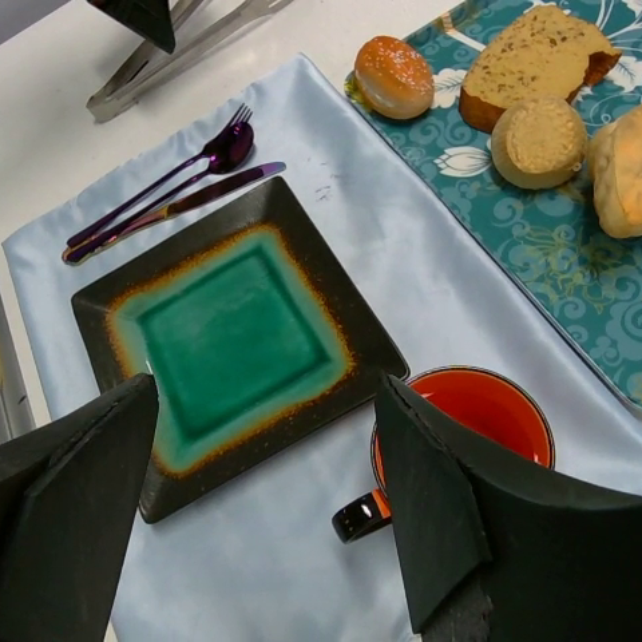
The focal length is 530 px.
With the gripper as reference, the plate located at (256, 335) sits to the left.
The axial distance from the jaws to the plate located at (256, 335) is 7 in.
To reach the tray located at (606, 290), the hand has to go right.
The cutlery located at (75, 254) sits 16 in from the gripper's fingertips.
Measured against the claw, the bread located at (550, 54) lies right.
Seen from the wrist camera, the mug located at (508, 417) is offset from the fingertips by 5 in to the right.
